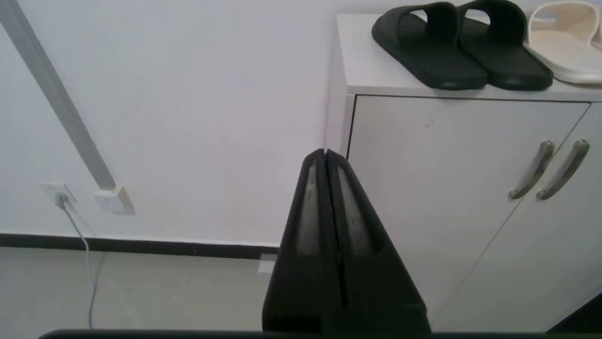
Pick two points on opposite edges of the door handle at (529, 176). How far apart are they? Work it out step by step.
Physical size ≈ 8.3 cm
Opposite edges: (515, 199), (552, 142)
Size in the image = sqrt((552 - 515)^2 + (199 - 142)^2) = 68 px
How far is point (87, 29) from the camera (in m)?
0.533
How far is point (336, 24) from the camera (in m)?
0.472
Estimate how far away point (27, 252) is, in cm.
96.0
